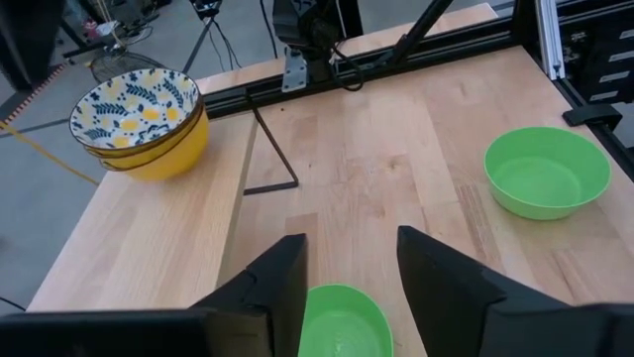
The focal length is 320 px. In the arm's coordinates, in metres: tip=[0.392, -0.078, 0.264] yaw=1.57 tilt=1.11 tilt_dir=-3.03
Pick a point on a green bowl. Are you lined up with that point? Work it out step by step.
Green bowl: pixel (347, 330)
Spot straight below the gripper: below the image
Gap right in the image ≈ -0.045 m
Gap up in the image ≈ 0.056 m
Image right, in the arm's axes = (cos(yaw), sin(yaw)) = (cos(1.57), sin(1.57)) = (0.001, 1.000)
Image up, in the arm's axes = (-sin(yaw), cos(yaw)) = (-1.000, 0.001)
Move = gap right · image right + gap up · image up = -0.045 · (0.001, 1.000) + 0.056 · (-1.000, 0.001) = (-0.056, -0.045) m
Goal = tip + move = (0.392, -0.078) + (-0.056, -0.045) = (0.336, -0.123) m
Length of the move = √((-0.056)² + (-0.045)²) = 0.072 m
Lined up (within 0.02 m)? 0.072 ≥ 0.02, so no
